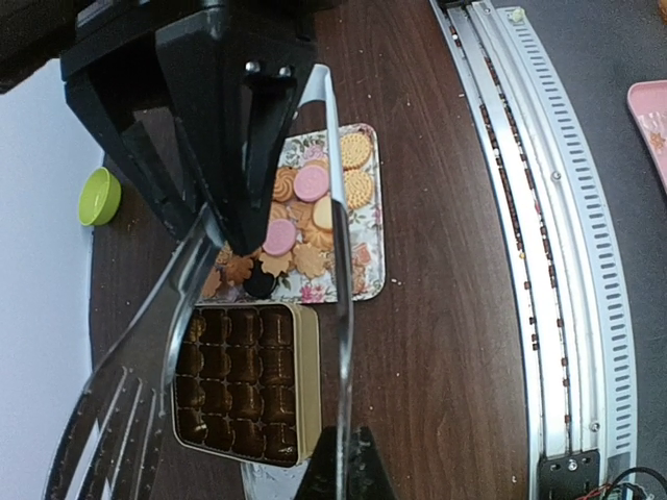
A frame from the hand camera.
Along the viewing direction, how far away is the metal rail located at 542,261?
That's 32.8 cm.
Along the viewing direction, how far away is the spot at pixel 251,138?
That's 10.9 cm.
Along the viewing direction, how far away is the spot at pixel 486,270?
That's 34.8 cm.
